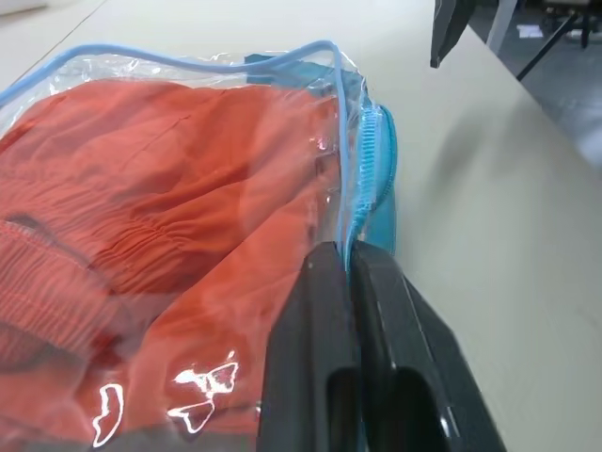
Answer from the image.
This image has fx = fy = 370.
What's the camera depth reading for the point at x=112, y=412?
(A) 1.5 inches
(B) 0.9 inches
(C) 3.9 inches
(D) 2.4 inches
C
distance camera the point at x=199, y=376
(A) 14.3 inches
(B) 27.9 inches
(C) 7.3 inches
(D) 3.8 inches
D
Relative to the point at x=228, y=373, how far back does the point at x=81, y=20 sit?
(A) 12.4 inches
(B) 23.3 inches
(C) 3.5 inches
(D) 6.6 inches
A
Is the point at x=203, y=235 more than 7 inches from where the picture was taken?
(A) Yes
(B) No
B
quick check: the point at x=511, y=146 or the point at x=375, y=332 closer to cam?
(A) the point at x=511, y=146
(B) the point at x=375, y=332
B
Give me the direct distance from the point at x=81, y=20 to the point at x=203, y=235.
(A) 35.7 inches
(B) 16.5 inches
B
